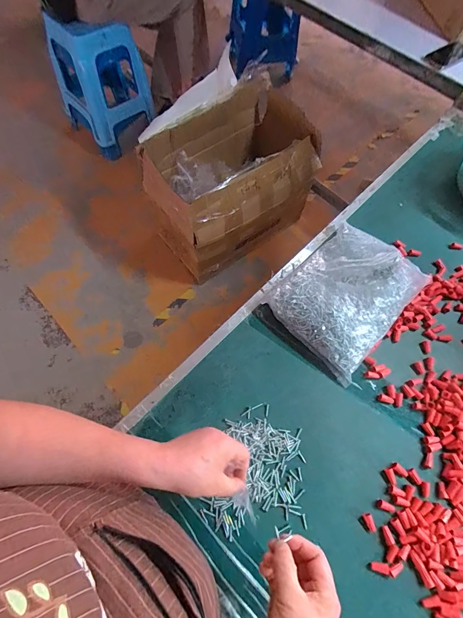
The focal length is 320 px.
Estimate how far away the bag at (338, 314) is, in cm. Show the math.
Edge pixels: (392, 245), (306, 348)
Physical span ~ 24.5 cm
Span in the image = sqrt((392 - 306)**2 + (348 - 245)**2) = 134 px
Distance = focal length * physical span / span in the image = 320 * 24.5 / 134 = 58.5 cm
